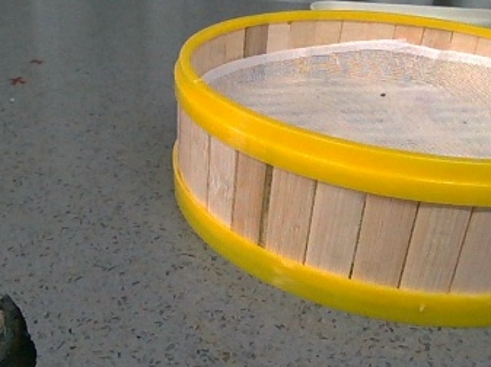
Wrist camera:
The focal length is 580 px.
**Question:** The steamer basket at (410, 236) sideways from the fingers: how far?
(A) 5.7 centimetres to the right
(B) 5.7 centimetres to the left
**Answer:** (A) 5.7 centimetres to the right

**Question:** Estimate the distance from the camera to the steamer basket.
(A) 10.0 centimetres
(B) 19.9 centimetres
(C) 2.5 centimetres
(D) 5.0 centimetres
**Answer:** (B) 19.9 centimetres

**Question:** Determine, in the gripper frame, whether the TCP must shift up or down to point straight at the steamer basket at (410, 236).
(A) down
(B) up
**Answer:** (A) down

